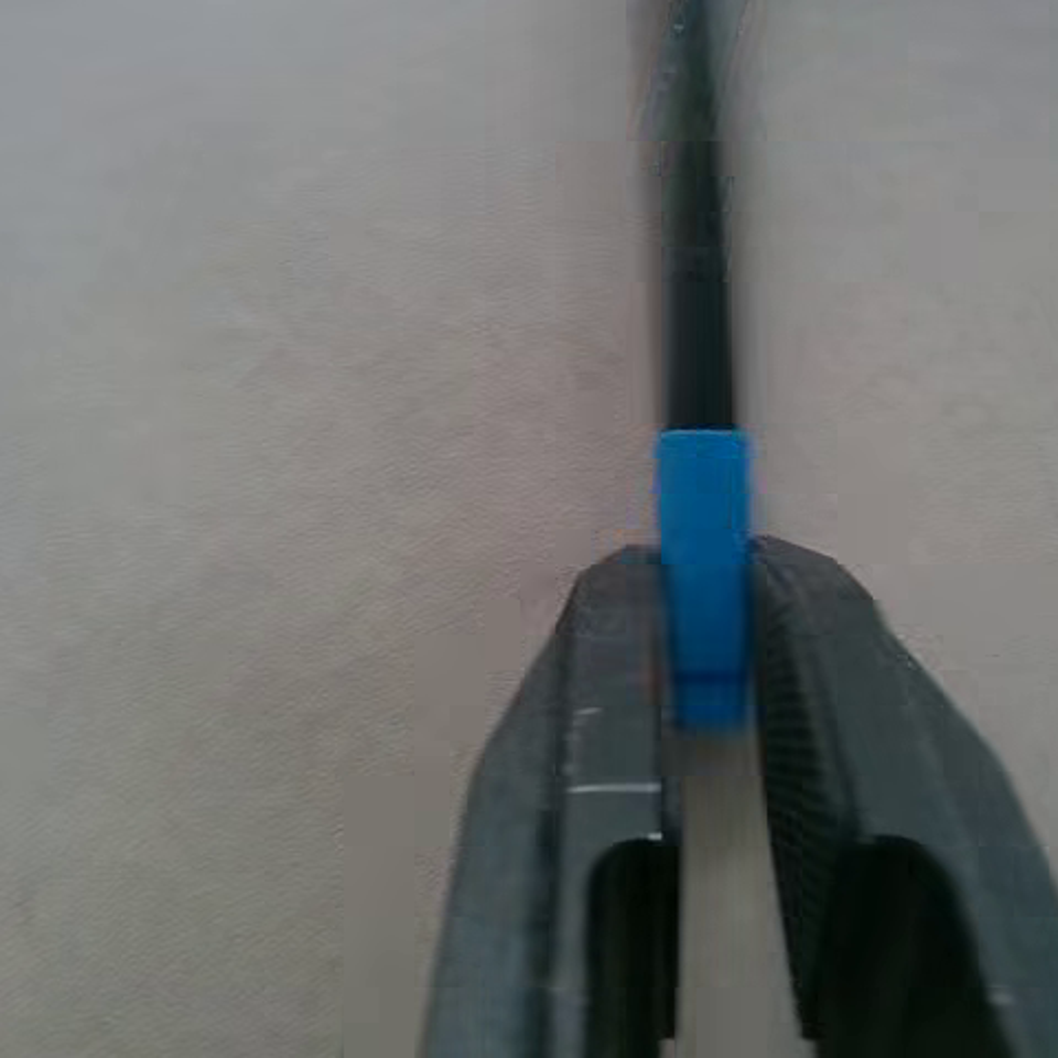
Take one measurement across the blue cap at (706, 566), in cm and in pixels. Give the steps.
Actual span ≈ 3.4 cm
Edges: (701, 428), (712, 728)
Span in pixels = √((712 − 701)² + (728 − 428)²) = 300 px
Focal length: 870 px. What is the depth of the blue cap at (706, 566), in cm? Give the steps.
Distance from the camera = focal length × actual span / span in pixels = 870 × 3.4 / 300 = 9.9 cm
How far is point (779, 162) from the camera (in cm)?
11.2
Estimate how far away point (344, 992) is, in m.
0.090
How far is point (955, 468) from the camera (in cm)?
10.7
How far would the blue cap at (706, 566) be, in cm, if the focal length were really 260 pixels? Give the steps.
Distance from the camera = focal length × actual span / span in pixels = 260 × 3.4 / 300 = 2.9 cm
